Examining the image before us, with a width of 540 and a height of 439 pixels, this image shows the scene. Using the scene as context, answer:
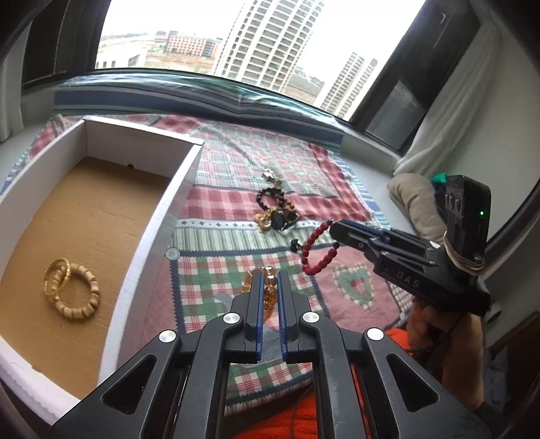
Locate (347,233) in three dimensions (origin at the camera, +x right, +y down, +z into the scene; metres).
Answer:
(0.081, 0.010, 0.202)

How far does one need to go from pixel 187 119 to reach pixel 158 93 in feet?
0.47

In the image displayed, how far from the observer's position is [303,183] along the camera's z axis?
1.926ft

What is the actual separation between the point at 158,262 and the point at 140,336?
0.358ft

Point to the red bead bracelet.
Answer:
(317,250)

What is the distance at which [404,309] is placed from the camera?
0.43 m

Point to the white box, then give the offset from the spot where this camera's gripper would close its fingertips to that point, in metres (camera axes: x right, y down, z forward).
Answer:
(162, 216), offset (-0.128, -0.044, 0.099)

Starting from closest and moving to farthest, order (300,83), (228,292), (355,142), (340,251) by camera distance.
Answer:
(228,292)
(340,251)
(300,83)
(355,142)

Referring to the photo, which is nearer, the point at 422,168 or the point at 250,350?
the point at 250,350

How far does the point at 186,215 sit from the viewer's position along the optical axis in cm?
36.6

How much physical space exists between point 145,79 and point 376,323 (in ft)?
3.04

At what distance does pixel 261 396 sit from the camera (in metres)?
0.21

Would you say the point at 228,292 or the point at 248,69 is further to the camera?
the point at 248,69

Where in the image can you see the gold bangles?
[57,280]

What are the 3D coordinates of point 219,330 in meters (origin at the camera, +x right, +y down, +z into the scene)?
(-0.018, 0.039, 0.068)

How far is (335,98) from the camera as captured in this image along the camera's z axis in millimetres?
863

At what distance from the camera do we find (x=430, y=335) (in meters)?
0.15

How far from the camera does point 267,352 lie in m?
0.26

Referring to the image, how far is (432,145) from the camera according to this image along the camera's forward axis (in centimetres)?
89.7

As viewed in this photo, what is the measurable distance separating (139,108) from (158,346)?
708 mm

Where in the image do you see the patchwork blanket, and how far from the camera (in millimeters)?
(236,202), 440 millimeters
